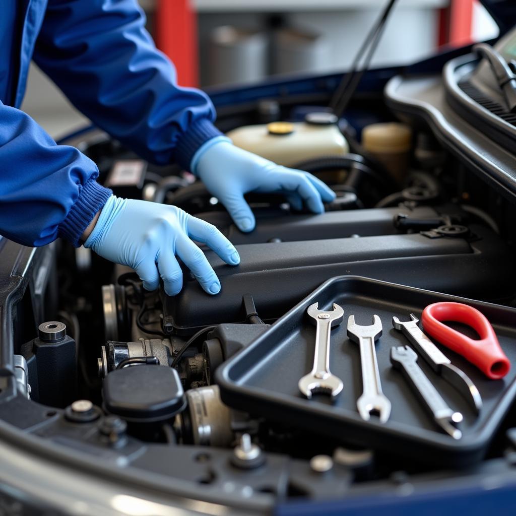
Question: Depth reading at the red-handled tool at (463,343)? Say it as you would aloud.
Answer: one hundred nine centimetres

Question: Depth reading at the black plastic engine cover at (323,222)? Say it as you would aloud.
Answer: one hundred forty-three centimetres

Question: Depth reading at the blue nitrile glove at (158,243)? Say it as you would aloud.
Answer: one hundred twenty-seven centimetres

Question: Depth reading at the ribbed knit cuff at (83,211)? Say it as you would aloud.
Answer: one hundred thirty centimetres

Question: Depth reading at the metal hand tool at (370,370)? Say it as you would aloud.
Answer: one hundred seven centimetres

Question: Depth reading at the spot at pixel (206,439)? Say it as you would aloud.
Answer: one hundred seven centimetres

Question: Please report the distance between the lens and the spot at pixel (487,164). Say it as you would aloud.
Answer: one hundred twenty-nine centimetres

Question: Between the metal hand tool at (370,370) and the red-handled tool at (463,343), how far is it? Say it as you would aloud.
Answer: eleven centimetres

